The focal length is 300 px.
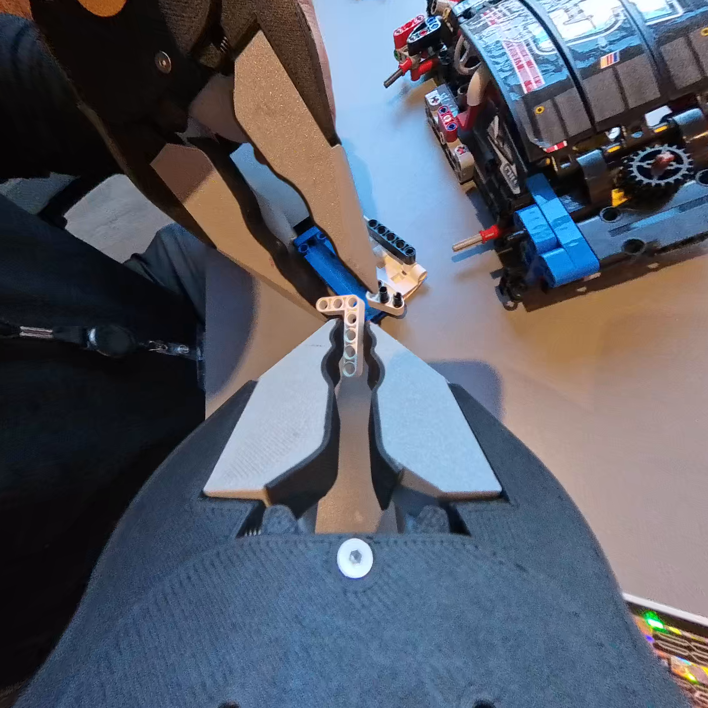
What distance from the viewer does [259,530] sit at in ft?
0.199

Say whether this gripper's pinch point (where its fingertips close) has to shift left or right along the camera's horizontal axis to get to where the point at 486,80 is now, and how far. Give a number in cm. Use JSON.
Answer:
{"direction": "right", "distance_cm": 6.4}

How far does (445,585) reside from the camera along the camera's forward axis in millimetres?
47

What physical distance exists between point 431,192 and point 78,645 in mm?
239

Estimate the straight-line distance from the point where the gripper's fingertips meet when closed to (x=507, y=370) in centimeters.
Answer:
8.5

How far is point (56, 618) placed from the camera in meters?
0.229

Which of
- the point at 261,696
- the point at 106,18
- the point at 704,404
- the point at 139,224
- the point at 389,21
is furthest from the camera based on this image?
the point at 139,224

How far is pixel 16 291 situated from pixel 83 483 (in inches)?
5.45

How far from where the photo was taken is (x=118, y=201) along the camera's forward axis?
5.161ft

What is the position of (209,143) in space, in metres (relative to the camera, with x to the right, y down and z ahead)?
(-0.063, -0.092, 0.129)

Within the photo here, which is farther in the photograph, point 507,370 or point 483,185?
point 483,185

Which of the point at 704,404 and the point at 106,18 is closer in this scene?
the point at 106,18

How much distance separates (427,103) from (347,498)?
10.31 inches

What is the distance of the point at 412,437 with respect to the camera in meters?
0.076

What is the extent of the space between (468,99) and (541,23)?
0.035 meters

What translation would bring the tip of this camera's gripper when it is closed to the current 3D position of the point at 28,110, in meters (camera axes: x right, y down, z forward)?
(-0.257, -0.179, 0.082)

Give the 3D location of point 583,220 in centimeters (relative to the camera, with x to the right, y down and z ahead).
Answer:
(9.7, -5.6, 12.6)

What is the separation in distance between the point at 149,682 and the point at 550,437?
0.161m

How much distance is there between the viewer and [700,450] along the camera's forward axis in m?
0.126

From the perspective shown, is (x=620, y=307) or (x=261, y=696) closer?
(x=261, y=696)

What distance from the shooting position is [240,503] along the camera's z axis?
6.2 centimetres

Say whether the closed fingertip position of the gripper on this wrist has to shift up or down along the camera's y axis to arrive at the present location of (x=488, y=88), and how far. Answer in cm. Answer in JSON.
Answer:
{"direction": "up", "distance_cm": 11.4}

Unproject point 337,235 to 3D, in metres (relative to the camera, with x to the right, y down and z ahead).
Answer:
(-0.007, -0.052, 0.131)

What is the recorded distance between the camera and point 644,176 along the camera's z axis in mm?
112

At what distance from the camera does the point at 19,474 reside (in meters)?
0.176

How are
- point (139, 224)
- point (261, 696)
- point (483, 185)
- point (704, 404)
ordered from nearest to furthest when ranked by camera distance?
1. point (261, 696)
2. point (704, 404)
3. point (483, 185)
4. point (139, 224)

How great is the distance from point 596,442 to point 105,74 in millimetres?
253
